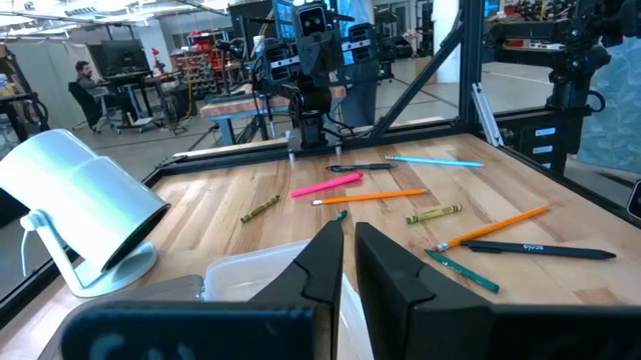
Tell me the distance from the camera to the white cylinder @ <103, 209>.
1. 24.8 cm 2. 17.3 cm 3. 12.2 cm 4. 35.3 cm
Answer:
4
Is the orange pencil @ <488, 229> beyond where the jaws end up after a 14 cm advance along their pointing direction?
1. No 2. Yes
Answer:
2
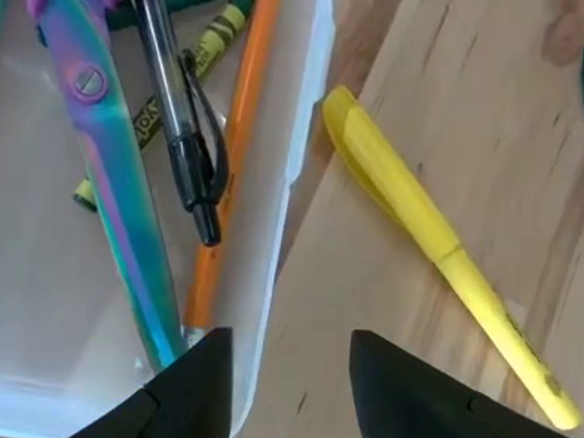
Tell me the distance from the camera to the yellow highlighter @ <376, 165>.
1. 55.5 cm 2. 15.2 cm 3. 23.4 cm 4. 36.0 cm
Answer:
2
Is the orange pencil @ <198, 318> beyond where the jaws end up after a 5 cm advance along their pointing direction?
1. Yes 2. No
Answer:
2
